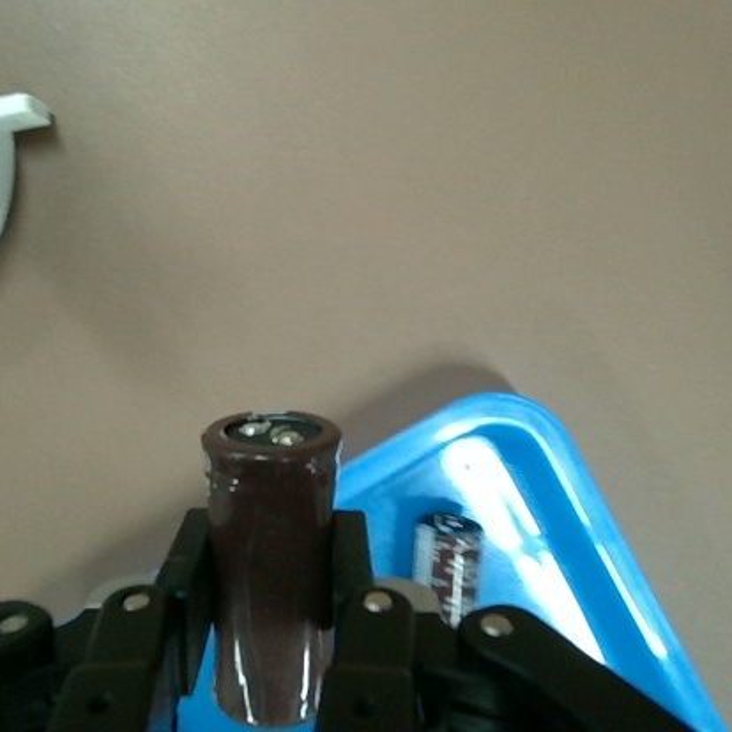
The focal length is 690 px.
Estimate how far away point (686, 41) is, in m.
0.311
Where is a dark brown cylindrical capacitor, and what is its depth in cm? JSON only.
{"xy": [273, 462], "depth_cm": 13.5}
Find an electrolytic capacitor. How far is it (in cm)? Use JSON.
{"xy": [446, 538], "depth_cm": 28.8}
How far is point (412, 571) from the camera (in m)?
0.316
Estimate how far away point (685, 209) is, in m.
0.315
